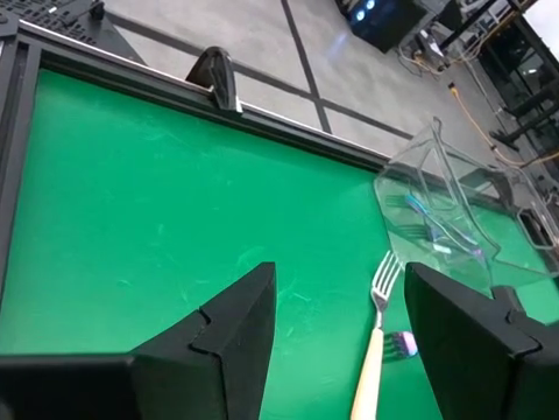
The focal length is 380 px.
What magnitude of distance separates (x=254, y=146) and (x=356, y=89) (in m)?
2.42

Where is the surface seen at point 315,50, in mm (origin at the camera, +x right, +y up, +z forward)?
(243, 1067, 2523)

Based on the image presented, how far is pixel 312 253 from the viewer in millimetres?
346

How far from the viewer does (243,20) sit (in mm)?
2180

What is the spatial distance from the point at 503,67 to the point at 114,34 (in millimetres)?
5368

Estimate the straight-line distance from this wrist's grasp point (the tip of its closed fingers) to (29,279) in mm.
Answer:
182

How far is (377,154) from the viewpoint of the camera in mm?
482

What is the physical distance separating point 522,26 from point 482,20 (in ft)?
2.30

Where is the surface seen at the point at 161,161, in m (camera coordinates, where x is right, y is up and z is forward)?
(-0.091, 0.038, 0.301)

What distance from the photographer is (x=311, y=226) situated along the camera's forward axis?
36.4 cm

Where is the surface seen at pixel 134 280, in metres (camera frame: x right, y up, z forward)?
(-0.090, -0.044, 0.241)

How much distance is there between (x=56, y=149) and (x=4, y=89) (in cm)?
4.3

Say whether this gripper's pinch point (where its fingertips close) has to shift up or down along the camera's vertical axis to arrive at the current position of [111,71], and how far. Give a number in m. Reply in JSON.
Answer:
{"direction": "up", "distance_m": 0.127}

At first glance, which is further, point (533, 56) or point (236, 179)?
point (533, 56)

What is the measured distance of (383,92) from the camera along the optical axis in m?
2.85

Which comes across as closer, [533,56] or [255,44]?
[255,44]

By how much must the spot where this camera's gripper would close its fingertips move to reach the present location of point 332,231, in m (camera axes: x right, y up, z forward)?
(0.036, -0.002, 0.268)

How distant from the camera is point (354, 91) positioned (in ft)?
8.39

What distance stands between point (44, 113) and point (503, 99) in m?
5.59

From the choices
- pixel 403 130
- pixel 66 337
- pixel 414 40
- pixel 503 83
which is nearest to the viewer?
pixel 66 337

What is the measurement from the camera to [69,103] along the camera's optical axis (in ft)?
0.92

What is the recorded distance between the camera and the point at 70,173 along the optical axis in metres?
0.25

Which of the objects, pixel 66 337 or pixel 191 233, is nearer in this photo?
pixel 66 337

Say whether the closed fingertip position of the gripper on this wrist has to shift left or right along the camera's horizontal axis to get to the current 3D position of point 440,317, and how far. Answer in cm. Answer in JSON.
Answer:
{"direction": "right", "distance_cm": 1.7}

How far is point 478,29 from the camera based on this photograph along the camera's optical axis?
14.692 ft

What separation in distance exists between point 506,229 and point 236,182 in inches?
22.27

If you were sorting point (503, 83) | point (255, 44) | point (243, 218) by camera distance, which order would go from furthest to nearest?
point (503, 83) > point (255, 44) > point (243, 218)
